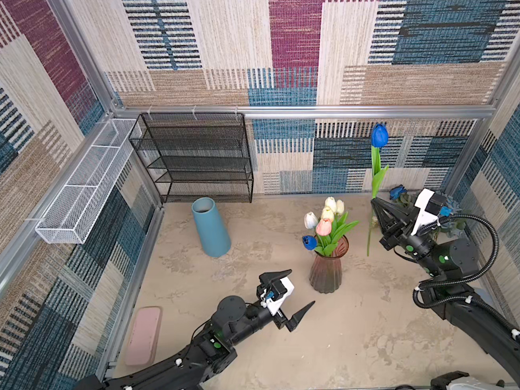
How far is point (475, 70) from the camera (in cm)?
91.0
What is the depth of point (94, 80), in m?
0.86
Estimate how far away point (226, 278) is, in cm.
100.0
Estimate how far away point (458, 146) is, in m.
1.12
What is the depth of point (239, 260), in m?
1.04
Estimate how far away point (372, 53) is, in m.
0.86
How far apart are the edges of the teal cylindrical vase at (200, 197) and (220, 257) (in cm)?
23.2
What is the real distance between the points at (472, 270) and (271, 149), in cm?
78.9
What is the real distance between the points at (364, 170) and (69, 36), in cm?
100.1
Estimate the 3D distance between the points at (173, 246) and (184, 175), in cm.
28.9
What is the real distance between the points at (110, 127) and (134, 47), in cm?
23.9
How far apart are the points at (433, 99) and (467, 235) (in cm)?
53.5
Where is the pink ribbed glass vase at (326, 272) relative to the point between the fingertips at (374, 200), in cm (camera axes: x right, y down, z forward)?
-7.2, 20.9, 29.8
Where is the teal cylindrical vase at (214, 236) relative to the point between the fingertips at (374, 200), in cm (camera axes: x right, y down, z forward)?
-43.4, 9.3, 30.5
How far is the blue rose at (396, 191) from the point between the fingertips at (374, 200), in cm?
58.1
